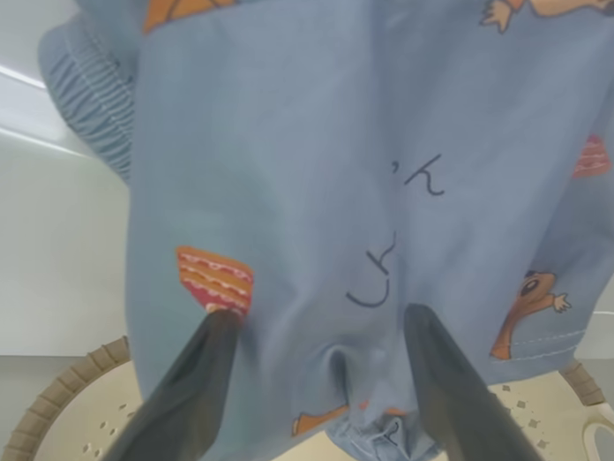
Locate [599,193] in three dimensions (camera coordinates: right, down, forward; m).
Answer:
(0.084, -0.011, 0.118)

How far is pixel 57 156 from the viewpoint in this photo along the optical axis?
130mm

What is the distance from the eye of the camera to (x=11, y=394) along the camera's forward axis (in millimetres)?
304

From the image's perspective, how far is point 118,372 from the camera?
20.6cm

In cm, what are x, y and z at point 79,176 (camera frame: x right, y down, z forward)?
(-6.9, -1.7, 13.6)

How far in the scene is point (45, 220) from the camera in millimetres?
152

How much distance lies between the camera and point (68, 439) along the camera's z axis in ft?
0.662

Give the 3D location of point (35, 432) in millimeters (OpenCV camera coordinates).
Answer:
(-115, 86, 185)

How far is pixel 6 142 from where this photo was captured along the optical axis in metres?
0.126

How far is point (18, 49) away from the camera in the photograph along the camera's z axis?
0.371 feet

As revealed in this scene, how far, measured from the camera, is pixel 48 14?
4.20 inches

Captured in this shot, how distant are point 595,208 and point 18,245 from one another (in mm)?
198

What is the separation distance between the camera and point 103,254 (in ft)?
0.569
